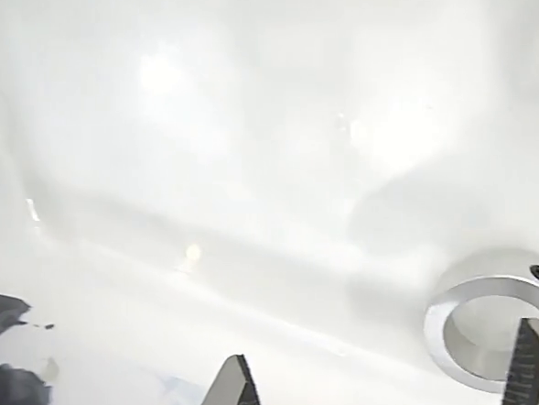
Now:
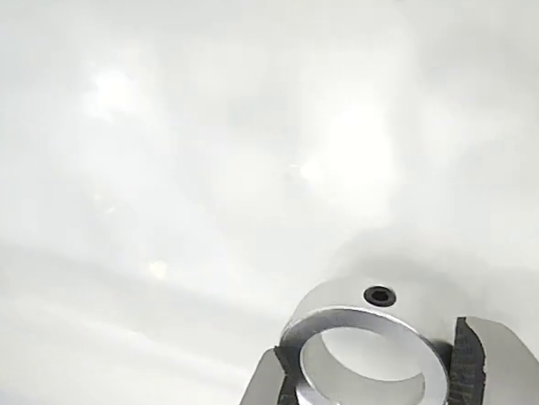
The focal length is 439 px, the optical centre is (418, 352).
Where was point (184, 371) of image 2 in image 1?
[227, 318]
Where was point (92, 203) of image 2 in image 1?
[157, 149]
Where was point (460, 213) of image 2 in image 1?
[495, 161]
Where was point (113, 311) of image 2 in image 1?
[167, 257]
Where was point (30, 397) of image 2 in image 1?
[87, 331]
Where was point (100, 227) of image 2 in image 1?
[162, 172]
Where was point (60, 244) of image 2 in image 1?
[124, 189]
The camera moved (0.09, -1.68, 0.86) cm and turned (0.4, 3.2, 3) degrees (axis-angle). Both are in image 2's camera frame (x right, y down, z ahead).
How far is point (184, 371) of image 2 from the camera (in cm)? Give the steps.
Same point in image 1: (227, 318)
Lens distortion: small
Without the rotation = (227, 318) rotated by (-0.4, -3.2, -3) degrees = (196, 331)
Disparity in y = 331 - 371 = -40 px
Pixels from centre = 331 - 352 = -21 px
Depth = (focal length × move down - pixels from centre × move ahead) / disparity = (439 × (-1.68) - (-21) × 0.86) / (-40) = (-737.52 - (-18.06)) / (-40) = -719.46 / (-40) = 18.0 cm
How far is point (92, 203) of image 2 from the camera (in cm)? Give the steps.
Same point in image 1: (157, 149)
Lens distortion: too large to triangulate
Depth ≈ 13.0 cm
